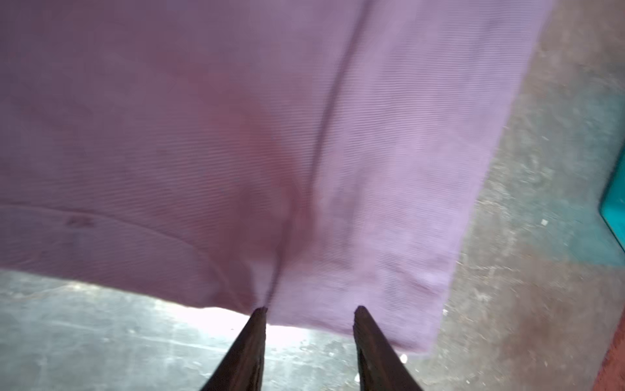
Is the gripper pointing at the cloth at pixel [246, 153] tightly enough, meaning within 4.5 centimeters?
no
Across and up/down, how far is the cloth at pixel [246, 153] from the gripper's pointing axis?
left: 3.5 centimeters / up: 5.2 centimeters
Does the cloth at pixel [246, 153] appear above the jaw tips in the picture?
yes
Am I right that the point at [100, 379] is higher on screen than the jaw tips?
no
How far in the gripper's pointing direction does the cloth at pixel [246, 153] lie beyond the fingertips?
5.4 centimeters
